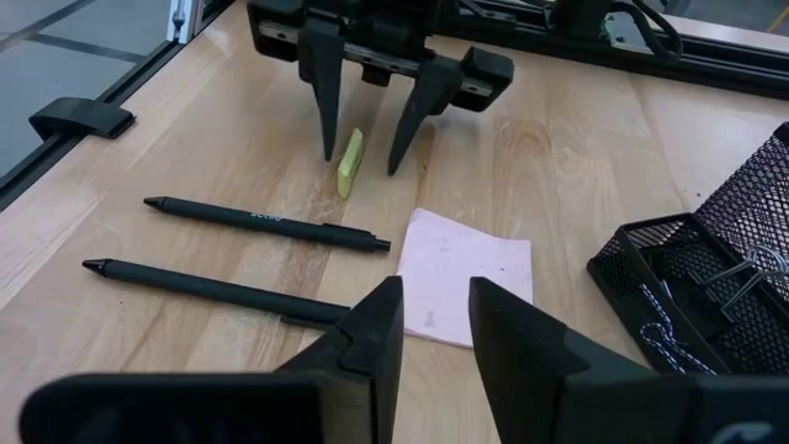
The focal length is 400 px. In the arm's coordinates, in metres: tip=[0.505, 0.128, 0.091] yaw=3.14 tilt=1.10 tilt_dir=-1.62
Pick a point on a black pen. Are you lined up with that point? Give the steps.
Black pen: at (327, 233)
Spot straight below the gripper: (401, 405)
Gap right in the image ≈ -0.043 m
Gap up in the image ≈ 0.090 m
Image right, in the arm's axes = (cos(yaw), sin(yaw)) = (cos(3.14), sin(3.14)) = (-1.000, 0.002)
Image up, in the arm's axes = (-sin(yaw), cos(yaw)) = (-0.002, -1.000)
Move = gap right × image right + gap up × image up = -0.043 × (-1.000, 0.002) + 0.090 × (-0.002, -1.000) = (0.043, -0.090) m
New position = tip + move = (0.505, 0.128) + (0.043, -0.090) = (0.548, 0.038) m
Distance to move = √(0.043² + (-0.090)²) = 0.100 m
Lined up (within 0.02 m)? 0.100 ≥ 0.02, so no
